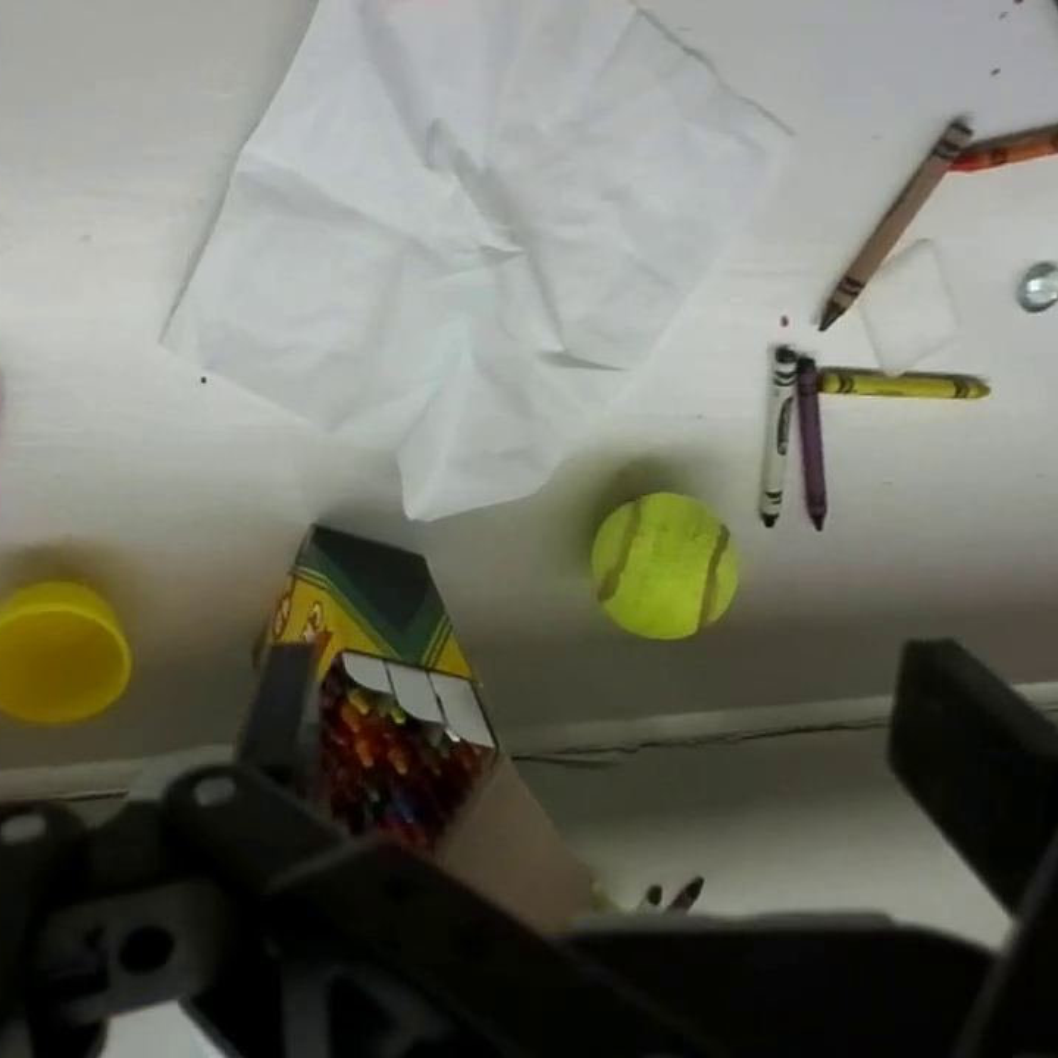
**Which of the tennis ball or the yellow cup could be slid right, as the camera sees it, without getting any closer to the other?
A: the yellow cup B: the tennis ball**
B: the tennis ball

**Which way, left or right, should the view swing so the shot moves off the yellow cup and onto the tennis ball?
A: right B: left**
A: right

